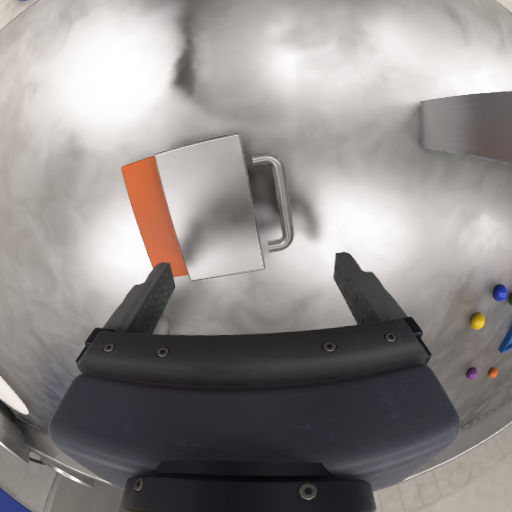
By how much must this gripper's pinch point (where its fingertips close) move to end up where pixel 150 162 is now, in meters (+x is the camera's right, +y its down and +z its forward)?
(-0.075, -0.078, -0.003)

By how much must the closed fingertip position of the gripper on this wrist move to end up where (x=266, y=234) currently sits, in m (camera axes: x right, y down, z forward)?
(0.010, -0.026, 0.028)

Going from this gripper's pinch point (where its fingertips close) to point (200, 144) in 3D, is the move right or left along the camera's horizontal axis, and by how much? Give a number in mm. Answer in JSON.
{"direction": "left", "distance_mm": 34}

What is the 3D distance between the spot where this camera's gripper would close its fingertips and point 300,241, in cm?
5.3

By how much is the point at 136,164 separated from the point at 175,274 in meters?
0.095

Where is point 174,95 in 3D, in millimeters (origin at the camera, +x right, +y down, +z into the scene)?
(-59, -116, 146)

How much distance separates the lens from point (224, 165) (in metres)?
0.152

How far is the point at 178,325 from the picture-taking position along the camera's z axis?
9.08 inches

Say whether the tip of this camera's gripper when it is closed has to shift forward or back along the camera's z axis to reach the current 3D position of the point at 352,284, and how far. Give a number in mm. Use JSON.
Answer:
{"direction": "back", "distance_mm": 36}

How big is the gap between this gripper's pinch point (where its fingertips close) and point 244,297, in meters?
0.059

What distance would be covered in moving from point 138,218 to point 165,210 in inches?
0.98

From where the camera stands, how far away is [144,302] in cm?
11.9

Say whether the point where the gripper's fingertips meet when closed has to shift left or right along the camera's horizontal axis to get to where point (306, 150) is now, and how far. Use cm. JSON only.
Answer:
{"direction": "right", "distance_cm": 3.9}

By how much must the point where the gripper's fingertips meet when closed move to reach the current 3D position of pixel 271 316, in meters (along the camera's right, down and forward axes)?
(0.017, 0.046, 0.062)

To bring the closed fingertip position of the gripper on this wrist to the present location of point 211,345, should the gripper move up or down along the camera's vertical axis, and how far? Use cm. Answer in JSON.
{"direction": "down", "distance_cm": 1.8}

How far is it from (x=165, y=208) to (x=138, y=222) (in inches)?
1.06

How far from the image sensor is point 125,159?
0.164 metres

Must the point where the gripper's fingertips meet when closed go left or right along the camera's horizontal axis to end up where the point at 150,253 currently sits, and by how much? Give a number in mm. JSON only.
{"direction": "left", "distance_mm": 85}

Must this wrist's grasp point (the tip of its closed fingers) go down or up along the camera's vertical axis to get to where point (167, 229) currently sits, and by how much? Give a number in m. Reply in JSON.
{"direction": "up", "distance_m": 0.030}

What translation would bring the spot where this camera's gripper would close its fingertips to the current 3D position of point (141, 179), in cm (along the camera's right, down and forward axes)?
(-8.3, -6.7, 0.2)
